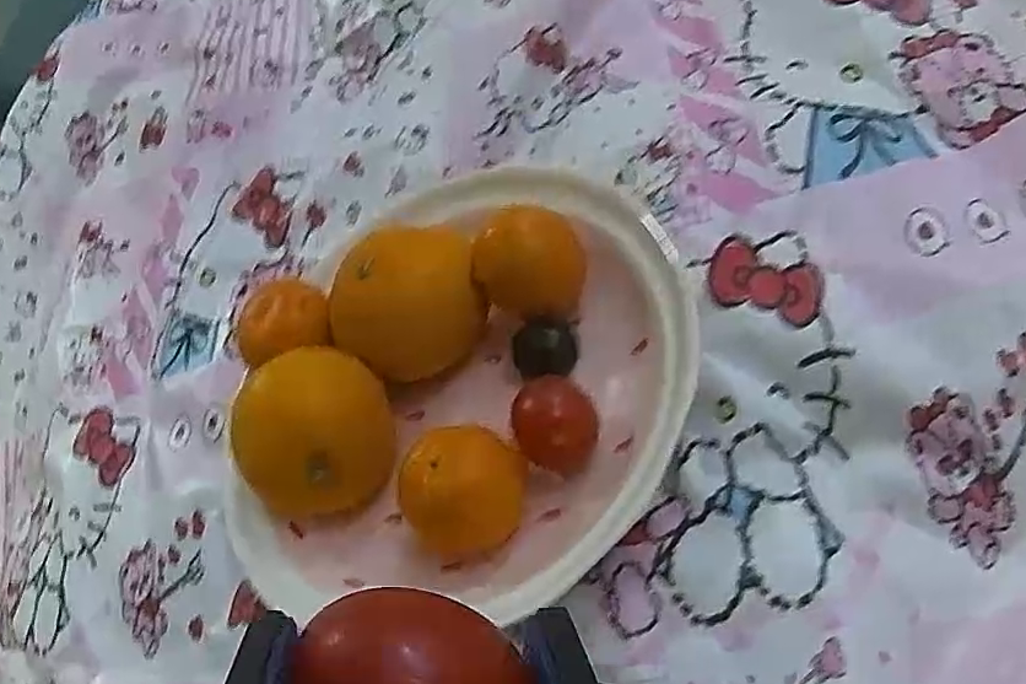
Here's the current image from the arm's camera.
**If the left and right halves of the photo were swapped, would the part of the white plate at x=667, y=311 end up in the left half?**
yes

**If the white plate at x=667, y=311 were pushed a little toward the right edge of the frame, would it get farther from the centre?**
yes

